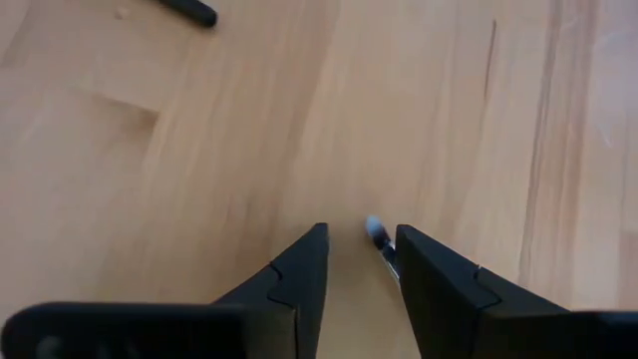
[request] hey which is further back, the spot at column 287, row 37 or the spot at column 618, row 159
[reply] spot at column 618, row 159
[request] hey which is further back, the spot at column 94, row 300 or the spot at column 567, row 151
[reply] spot at column 567, row 151
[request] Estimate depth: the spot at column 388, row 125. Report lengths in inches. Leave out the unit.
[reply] 4.5
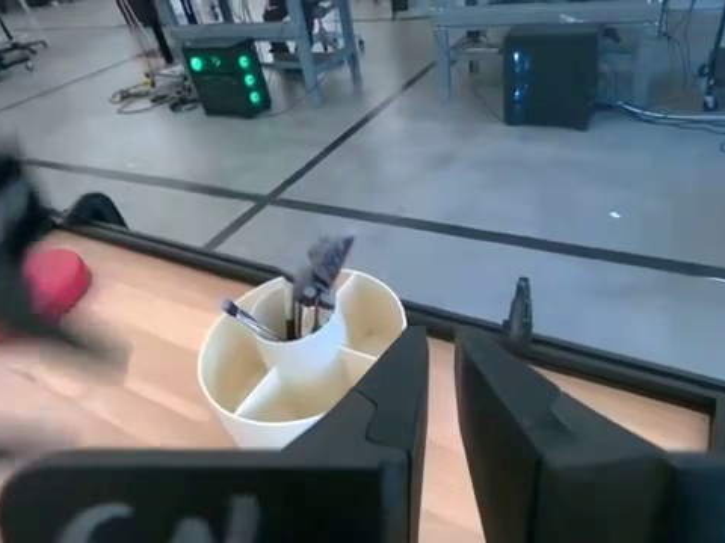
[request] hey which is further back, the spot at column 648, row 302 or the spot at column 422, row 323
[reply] spot at column 648, row 302
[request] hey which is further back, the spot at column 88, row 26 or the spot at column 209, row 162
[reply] spot at column 88, row 26
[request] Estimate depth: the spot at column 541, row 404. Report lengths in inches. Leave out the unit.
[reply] 2.6
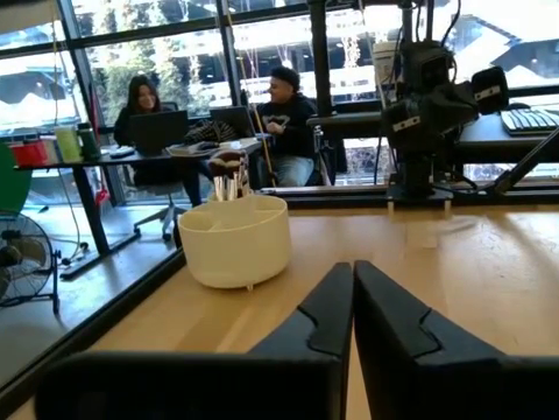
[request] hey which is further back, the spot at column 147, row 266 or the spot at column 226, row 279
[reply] spot at column 147, row 266
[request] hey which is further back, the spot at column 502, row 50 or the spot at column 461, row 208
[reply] spot at column 502, row 50
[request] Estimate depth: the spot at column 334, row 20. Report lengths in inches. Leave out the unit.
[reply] 121.7
